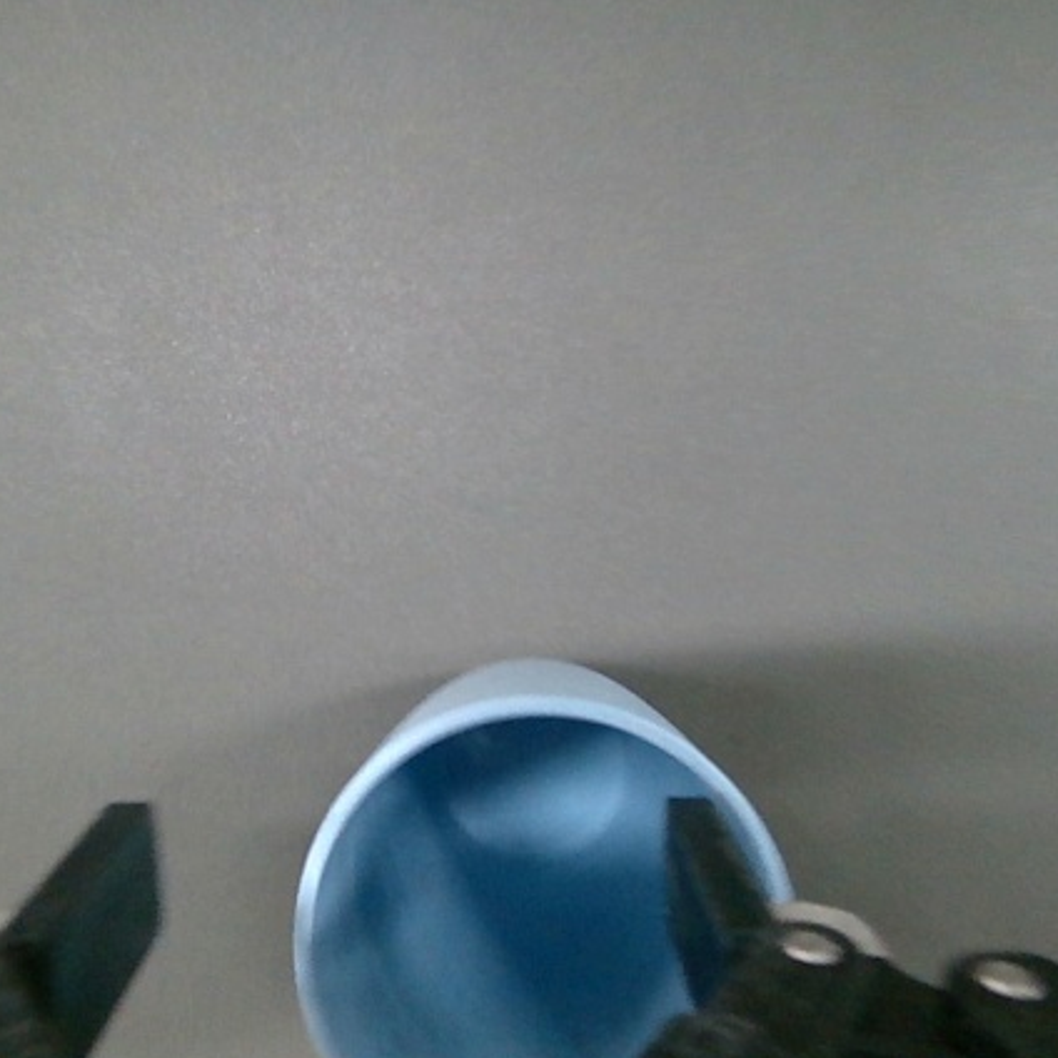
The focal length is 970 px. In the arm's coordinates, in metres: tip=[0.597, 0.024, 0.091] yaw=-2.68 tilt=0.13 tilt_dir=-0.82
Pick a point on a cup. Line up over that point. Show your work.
Cup: at (480, 907)
Where the gripper would land: (439, 782)
Gap right in the image ≈ 0.009 m
Gap up in the image ≈ -0.020 m
Image right, in the arm's axes = (cos(yaw), sin(yaw)) = (cos(-2.68), sin(-2.68)) = (-0.895, -0.445)
Image up, in the arm's axes = (-sin(yaw), cos(yaw)) = (0.445, -0.895)
Move = gap right × image right + gap up × image up = 0.009 × (-0.895, -0.445) + (-0.020) × (0.445, -0.895) = (-0.017, 0.014) m
Target = tip + move = (0.597, 0.024) + (-0.017, 0.014) = (0.580, 0.038) m
Distance to move = √((-0.017)² + 0.014²) = 0.022 m
Lined up already (within 0.02 m)? 0.022 ≥ 0.02, so no
